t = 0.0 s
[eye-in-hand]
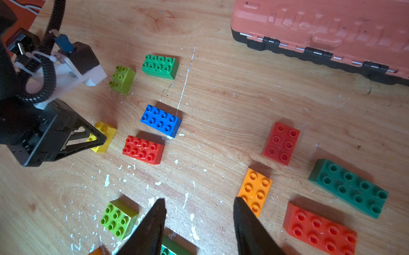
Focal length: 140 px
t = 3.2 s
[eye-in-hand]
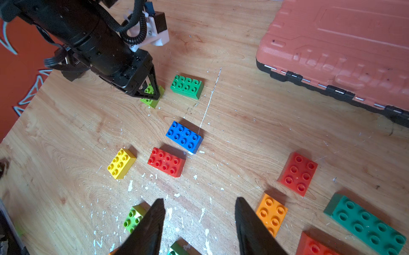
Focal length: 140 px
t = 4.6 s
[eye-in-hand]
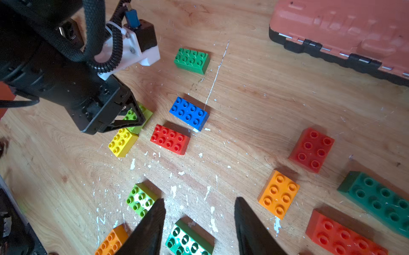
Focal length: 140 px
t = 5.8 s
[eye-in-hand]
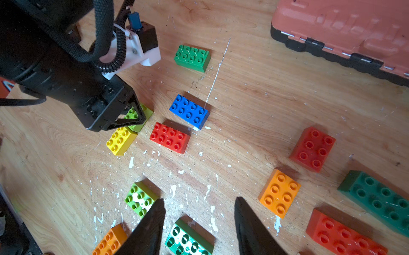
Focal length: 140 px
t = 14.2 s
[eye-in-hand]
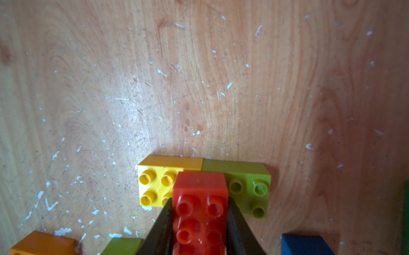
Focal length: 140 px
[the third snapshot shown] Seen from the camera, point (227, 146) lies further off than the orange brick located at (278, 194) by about 50 millimeters.
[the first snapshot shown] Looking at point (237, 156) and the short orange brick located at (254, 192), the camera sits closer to the short orange brick located at (254, 192).
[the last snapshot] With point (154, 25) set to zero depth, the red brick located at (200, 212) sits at -31 millimeters.
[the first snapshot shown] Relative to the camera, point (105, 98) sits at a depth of 306 millimeters.
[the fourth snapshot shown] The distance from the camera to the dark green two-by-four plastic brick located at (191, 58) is 266 millimeters.
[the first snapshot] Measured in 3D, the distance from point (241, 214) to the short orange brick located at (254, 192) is 117 millimeters.
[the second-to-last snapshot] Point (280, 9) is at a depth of 207 millimeters.
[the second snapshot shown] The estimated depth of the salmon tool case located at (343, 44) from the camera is 198 millimeters.
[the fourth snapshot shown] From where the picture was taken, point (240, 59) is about 264 millimeters away.
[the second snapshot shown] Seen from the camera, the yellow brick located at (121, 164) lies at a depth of 285 millimeters.
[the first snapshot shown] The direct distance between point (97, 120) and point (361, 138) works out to 441 millimeters.
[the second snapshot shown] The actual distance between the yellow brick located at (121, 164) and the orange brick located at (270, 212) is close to 272 millimeters.
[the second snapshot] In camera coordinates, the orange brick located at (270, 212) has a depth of 198 millimeters.
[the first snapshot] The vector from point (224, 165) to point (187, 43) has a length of 231 millimeters.
